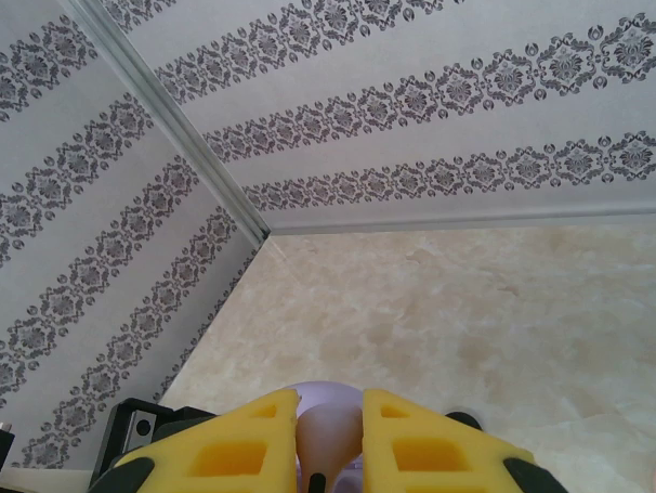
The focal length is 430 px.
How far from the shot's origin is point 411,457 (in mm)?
71

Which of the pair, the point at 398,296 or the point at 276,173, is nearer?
the point at 398,296

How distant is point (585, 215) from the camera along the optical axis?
0.568 m

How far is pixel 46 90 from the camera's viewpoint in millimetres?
638

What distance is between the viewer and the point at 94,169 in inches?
27.32

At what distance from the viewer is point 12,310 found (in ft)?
1.974

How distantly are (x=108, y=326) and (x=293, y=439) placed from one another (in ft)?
2.432

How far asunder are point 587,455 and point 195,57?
73.2 cm

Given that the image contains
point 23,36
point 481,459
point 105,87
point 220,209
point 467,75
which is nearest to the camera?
point 481,459

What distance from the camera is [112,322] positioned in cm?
71.4

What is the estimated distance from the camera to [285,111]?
2.252 feet

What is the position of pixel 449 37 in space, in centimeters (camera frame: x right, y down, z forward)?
(14.2, -24.3, 49.5)

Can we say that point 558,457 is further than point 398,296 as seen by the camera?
No

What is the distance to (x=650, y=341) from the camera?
421 mm

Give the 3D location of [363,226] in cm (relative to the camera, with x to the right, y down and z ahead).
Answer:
(6.5, -3.6, 79.1)

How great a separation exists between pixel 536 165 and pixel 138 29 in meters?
0.645

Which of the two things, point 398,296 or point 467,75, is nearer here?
point 467,75

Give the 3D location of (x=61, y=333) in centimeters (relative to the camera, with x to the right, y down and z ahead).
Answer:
(-41.3, 13.4, 65.2)

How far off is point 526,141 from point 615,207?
5.77 inches

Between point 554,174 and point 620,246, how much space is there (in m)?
0.122

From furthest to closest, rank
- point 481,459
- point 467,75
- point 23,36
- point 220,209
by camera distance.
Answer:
point 220,209 > point 23,36 > point 467,75 > point 481,459

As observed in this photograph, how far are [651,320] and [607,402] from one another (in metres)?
0.104

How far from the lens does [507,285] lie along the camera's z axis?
1.792 feet
